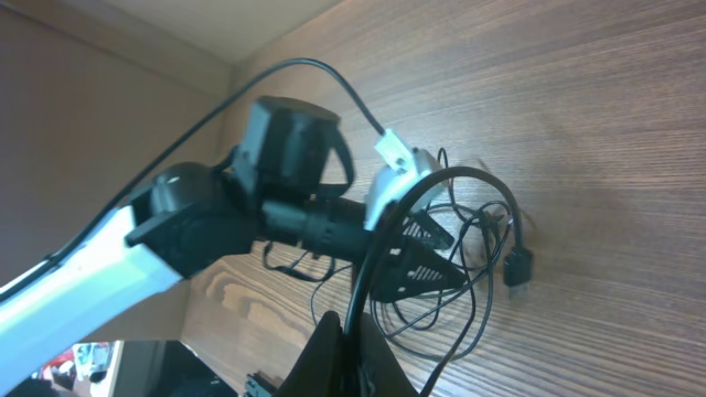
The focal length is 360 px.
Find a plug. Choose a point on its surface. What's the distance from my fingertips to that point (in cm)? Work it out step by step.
Where the fingertips would meet: at (348, 328), depth: about 9.5 cm
Plug: at (521, 258), depth: about 35.5 cm
Forward = object depth - fingertip depth = 35.5 - 9.5 = 26.0 cm
Right of the fingertips: about 17.1 cm
Down from the fingertips: about 2.6 cm
Distance = sqrt(forward^2 + right^2 + down^2) = sqrt(26.0^2 + 17.1^2 + 2.6^2) = 31.2 cm
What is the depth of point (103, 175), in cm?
83.4
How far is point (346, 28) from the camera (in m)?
0.673
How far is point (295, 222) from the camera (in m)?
0.301
